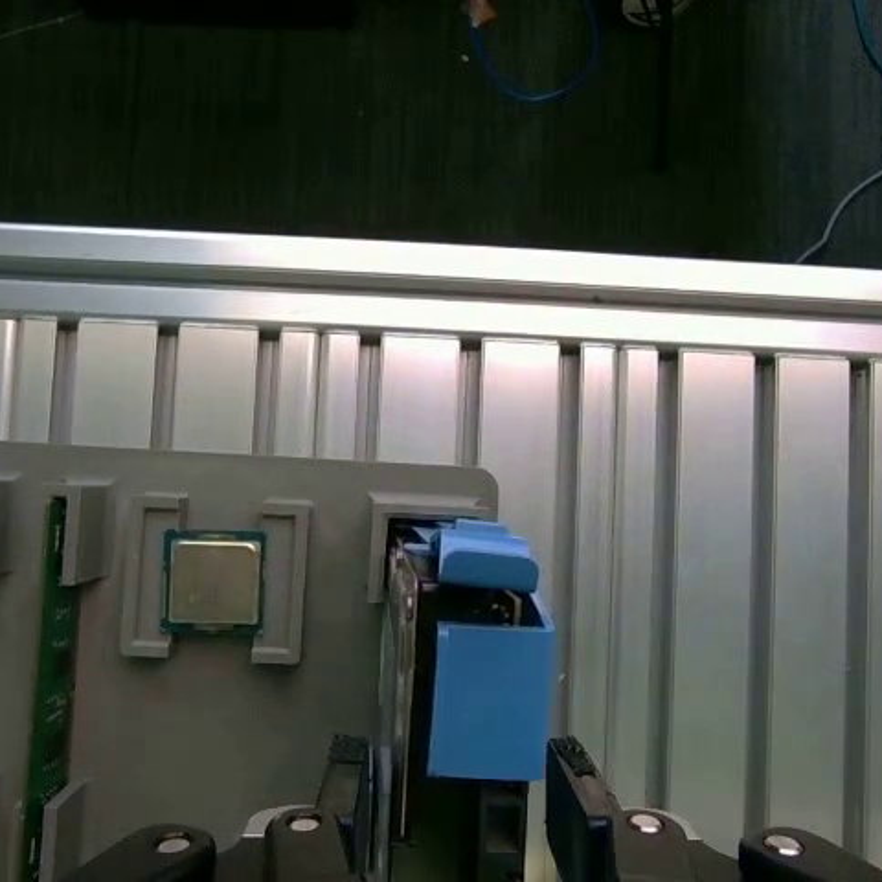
Question: Ignore everything else; how wide is the small square chip at (212, 568)?
A) 2.2 centimetres B) 3.5 centimetres C) 1.4 centimetres
Answer: B)

Question: Checking: how far is the thin green circuit strip at (48, 770) from the small square chip at (212, 568)?
A) 0.8 centimetres B) 9.0 centimetres C) 1.9 centimetres D) 4.1 centimetres
Answer: B)

Question: How far from the camera would you say the small square chip at (212, 568) is?
A) 75.4 centimetres B) 44.2 centimetres C) 25.9 centimetres D) 128.7 centimetres
Answer: C)

